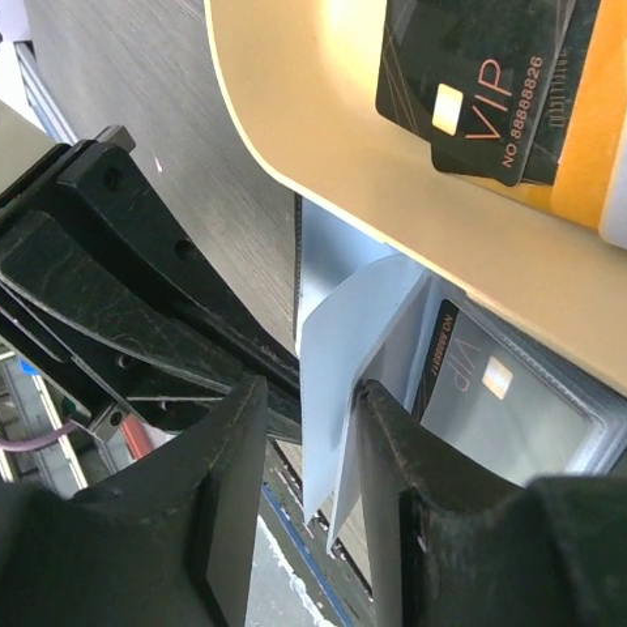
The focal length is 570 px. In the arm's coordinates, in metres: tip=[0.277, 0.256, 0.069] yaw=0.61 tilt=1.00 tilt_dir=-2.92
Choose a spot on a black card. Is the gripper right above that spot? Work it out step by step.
Black card: pixel (470, 48)
Going straight down, the gripper lands at: (398, 349)
Gap right in the image: about 0.002 m
Gap up in the image: about 0.079 m
Image right, in the arm's axes = (cos(yaw), sin(yaw)) = (cos(0.61), sin(0.61)) = (0.820, 0.573)
Image up, in the arm's axes = (-sin(yaw), cos(yaw)) = (-0.573, 0.820)
Move = gap right * image right + gap up * image up = 0.002 * (0.820, 0.573) + 0.079 * (-0.573, 0.820) = (-0.044, 0.066) m
Goal = tip + move = (0.277, 0.256) + (-0.044, 0.066) = (0.233, 0.322) m
Length of the move = sqrt((-0.044)^2 + 0.066^2) = 0.079 m
Lined up (within 0.02 m)? 0.079 >= 0.02, so no
